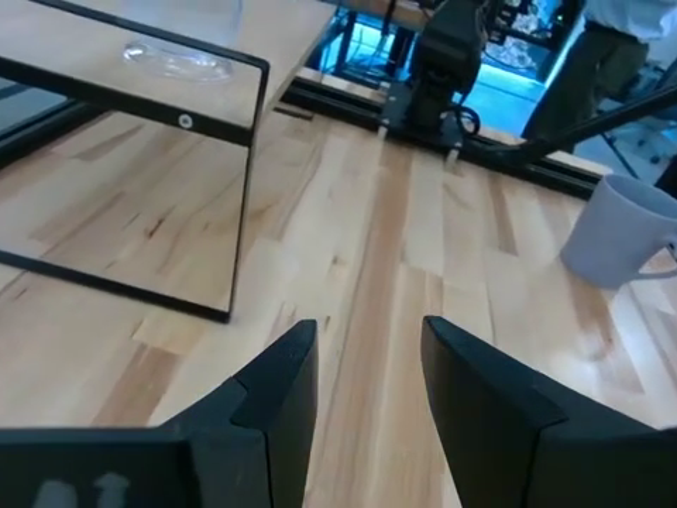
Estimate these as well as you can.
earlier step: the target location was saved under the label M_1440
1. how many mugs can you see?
there's one mug.
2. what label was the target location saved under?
it was M_1440
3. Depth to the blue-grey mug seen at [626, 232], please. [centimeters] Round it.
about 46 centimetres
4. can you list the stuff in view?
there's a mug, a wooden table, a black-framed reflective or clear panel, dark gripper fingers, some black mounted equipment with a cable, and part of a person.
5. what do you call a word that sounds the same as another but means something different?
it's called a homophone.
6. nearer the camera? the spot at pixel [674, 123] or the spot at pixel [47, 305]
the spot at pixel [47, 305]
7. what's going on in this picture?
a gripper with dark fingers is held over a striped wooden table, with a mug on the right, a black-framed panel on the left and someone standing in the background.
